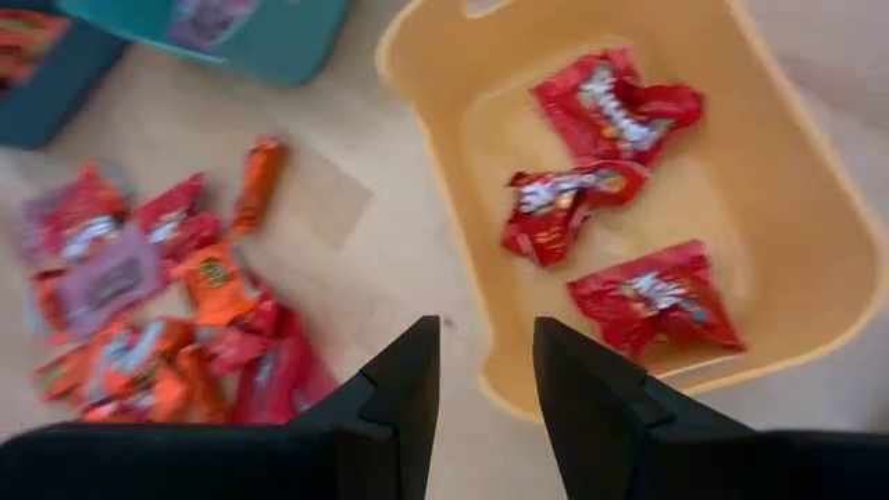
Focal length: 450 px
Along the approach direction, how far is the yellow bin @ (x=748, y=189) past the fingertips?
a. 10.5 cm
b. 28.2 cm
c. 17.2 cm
a
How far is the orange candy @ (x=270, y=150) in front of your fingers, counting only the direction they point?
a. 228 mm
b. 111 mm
a
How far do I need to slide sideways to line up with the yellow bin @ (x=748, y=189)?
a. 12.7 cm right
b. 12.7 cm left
a
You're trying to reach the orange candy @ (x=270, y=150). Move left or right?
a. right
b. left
b
